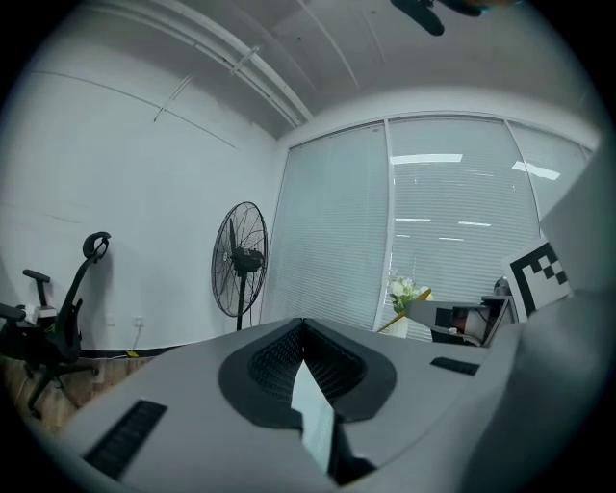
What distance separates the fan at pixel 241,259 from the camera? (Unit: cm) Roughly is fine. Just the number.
92
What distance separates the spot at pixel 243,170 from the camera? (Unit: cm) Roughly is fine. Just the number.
142
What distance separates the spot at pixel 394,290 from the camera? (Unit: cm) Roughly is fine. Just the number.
44
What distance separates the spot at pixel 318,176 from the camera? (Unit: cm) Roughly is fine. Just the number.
129
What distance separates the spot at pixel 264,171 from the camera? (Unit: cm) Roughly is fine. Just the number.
163
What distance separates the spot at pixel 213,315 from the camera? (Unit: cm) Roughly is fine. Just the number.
125
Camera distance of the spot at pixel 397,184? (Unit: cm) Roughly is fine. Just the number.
89
